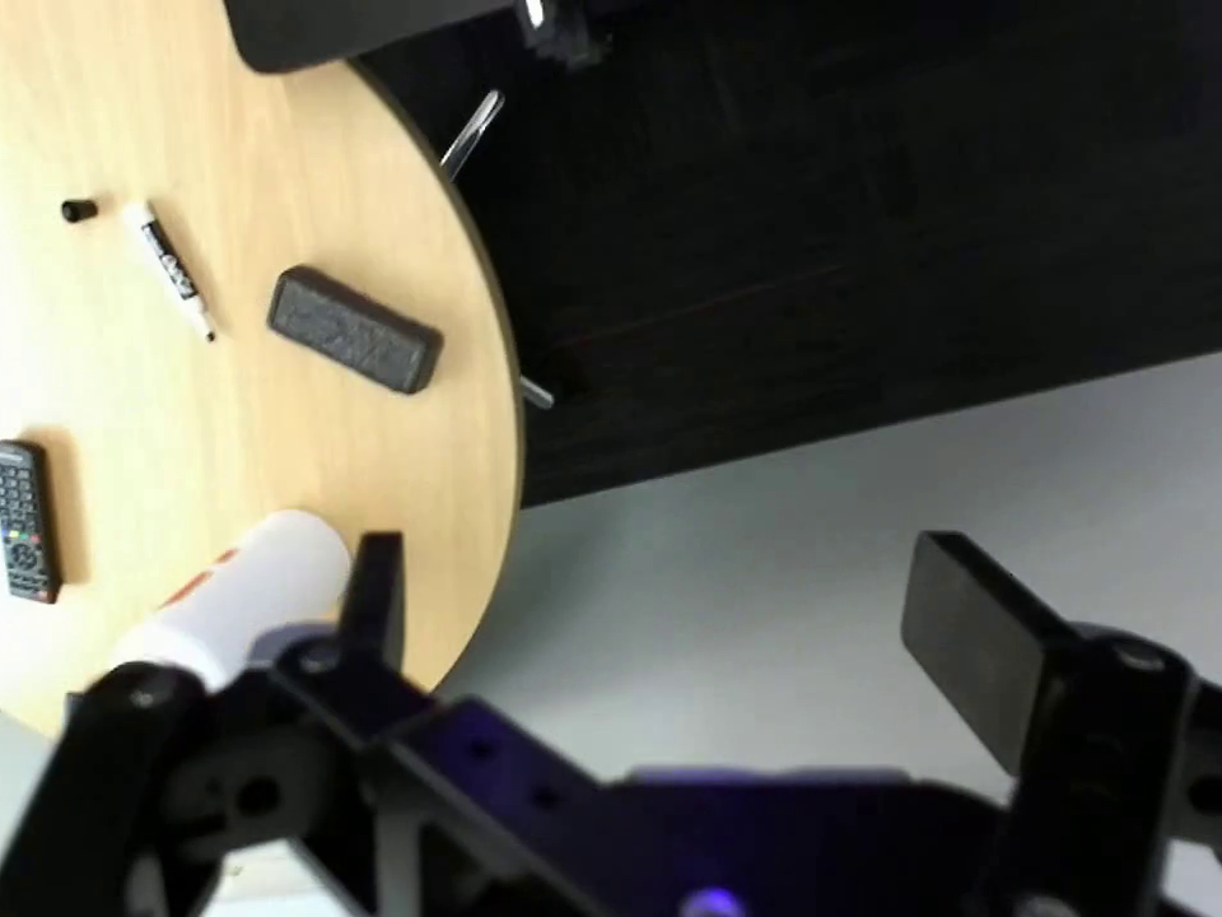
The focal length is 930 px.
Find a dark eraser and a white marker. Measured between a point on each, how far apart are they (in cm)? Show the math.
Dark eraser: at (325, 316), depth ≈ 67.9 cm
White marker: at (139, 214), depth ≈ 71.7 cm
Difference across the image ≈ 17.1 cm
Depth difference = 71.7 − 67.9 = 3.8 cm
Total distance = √(difference across the image² + depth difference²) = √(17.1² + 3.8²) = 17.5 cm
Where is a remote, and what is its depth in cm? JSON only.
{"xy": [14, 456], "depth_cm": 81.8}
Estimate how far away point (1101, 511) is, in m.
0.903
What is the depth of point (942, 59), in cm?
120.1
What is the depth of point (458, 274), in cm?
66.9
